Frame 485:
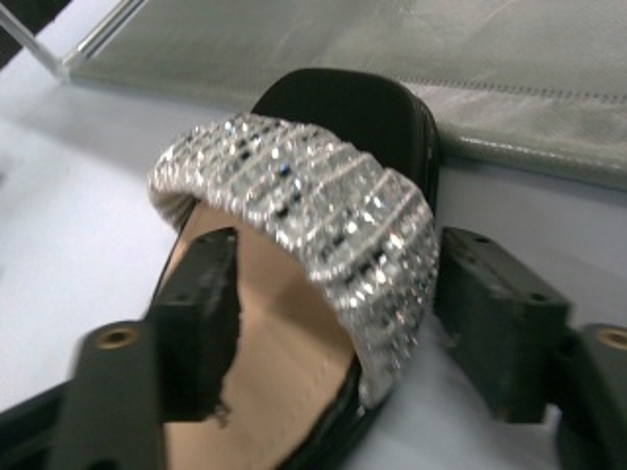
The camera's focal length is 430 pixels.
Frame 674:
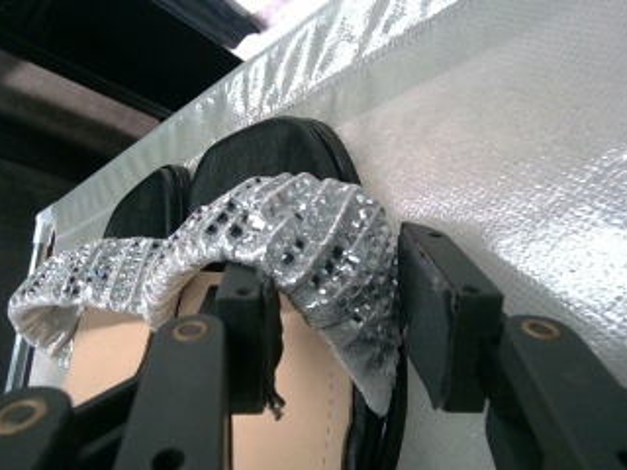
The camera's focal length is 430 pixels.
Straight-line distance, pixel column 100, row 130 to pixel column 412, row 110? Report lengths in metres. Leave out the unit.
1.524
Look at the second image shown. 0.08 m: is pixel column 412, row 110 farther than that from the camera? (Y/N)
Y
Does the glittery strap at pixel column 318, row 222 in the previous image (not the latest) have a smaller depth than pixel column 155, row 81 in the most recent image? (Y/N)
Y
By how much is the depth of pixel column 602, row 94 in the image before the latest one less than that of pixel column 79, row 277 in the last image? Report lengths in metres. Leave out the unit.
0.037
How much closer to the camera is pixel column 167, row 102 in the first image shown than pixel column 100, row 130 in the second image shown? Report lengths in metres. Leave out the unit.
1.178
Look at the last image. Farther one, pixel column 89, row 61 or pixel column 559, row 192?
pixel column 89, row 61
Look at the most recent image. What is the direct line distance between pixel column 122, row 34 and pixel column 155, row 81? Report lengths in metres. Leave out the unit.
0.203
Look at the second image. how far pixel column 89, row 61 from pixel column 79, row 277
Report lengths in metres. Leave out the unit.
1.295
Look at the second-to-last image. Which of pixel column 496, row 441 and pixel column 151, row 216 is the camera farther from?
pixel column 151, row 216
